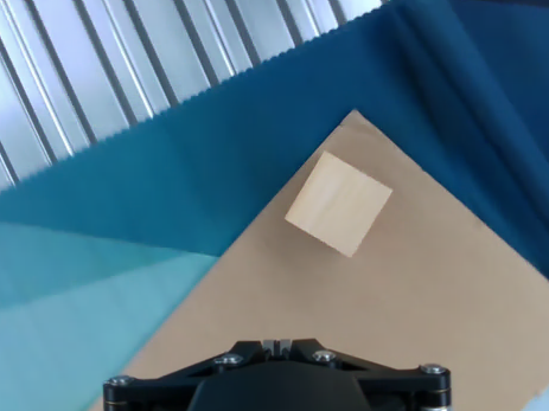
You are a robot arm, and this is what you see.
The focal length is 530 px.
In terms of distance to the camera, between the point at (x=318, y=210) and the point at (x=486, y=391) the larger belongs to the point at (x=486, y=391).
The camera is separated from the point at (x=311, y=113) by 0.461 metres.
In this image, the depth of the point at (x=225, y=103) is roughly 0.466 metres.
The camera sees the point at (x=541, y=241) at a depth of 0.451 metres.
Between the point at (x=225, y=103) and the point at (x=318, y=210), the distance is 0.134 metres.
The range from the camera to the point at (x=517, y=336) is 0.462 metres.
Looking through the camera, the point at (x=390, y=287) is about 0.464 metres away.
